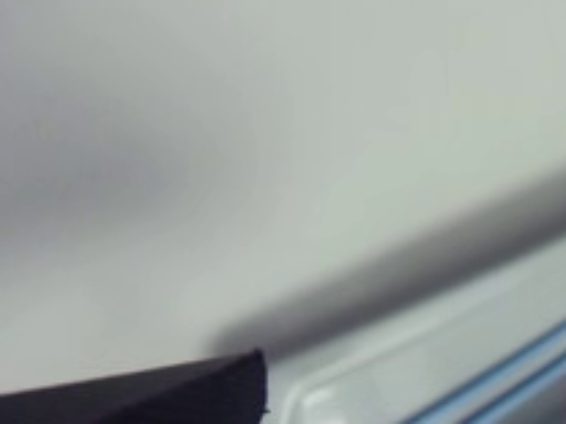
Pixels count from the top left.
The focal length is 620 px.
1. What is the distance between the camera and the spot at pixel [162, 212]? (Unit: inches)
It's about 9.1 in away.
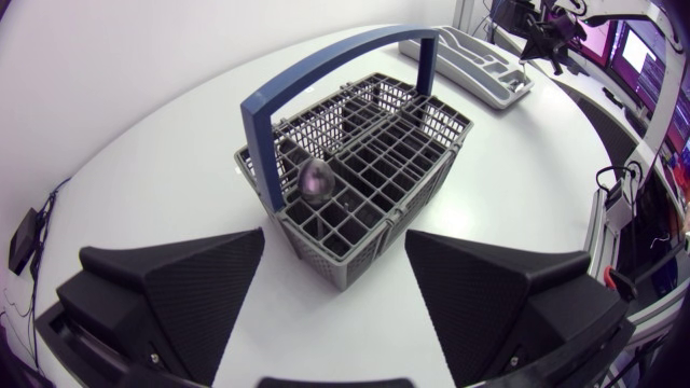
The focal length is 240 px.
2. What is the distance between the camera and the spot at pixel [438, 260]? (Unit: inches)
It's about 3.3 in away.
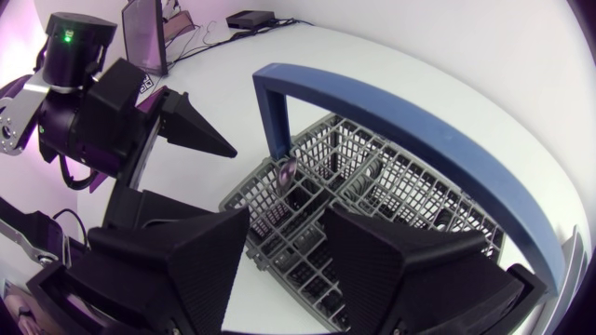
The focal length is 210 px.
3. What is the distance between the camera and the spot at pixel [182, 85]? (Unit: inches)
It's about 22.4 in away.
